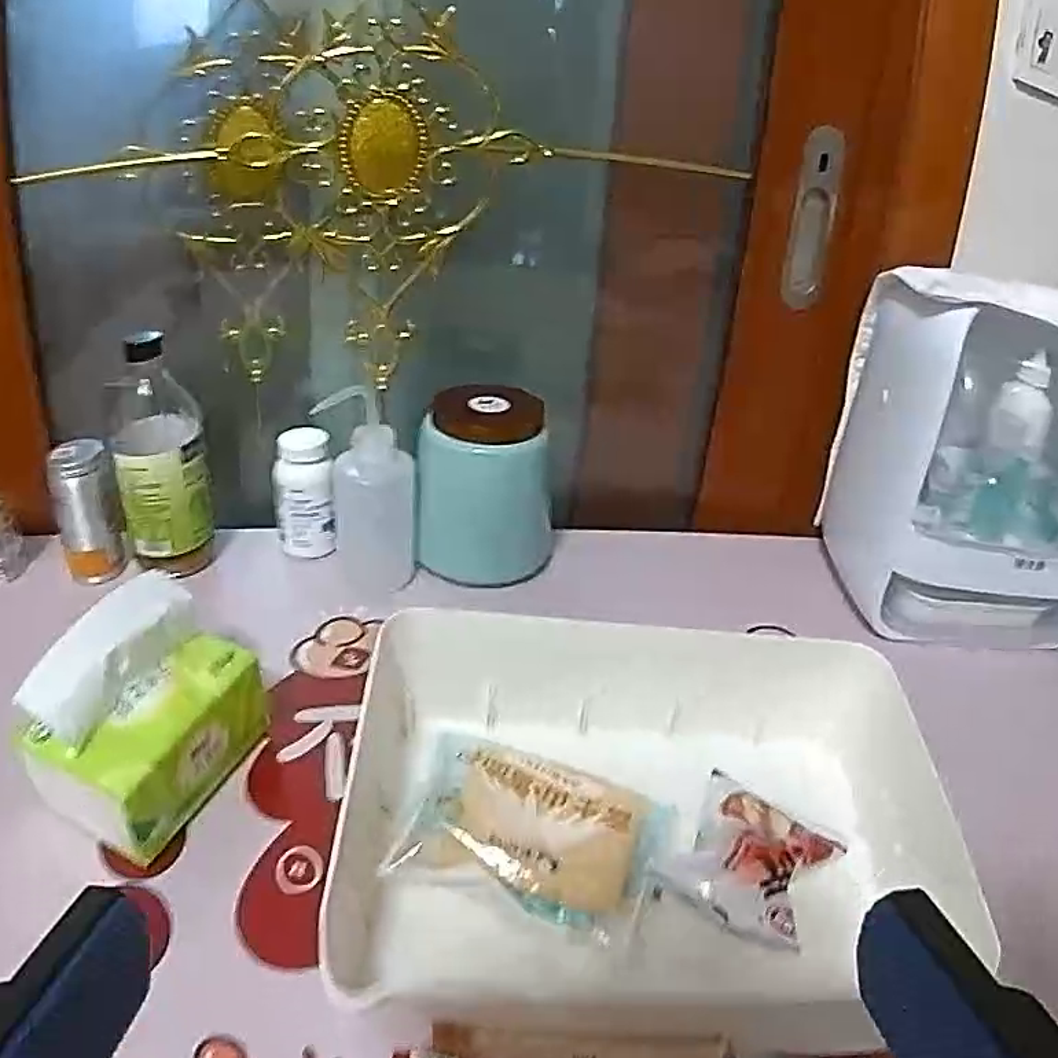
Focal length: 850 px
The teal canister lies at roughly 24 inches from the camera.
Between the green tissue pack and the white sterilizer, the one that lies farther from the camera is the white sterilizer.
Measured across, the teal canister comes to 4 inches.
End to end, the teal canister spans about 6 inches.
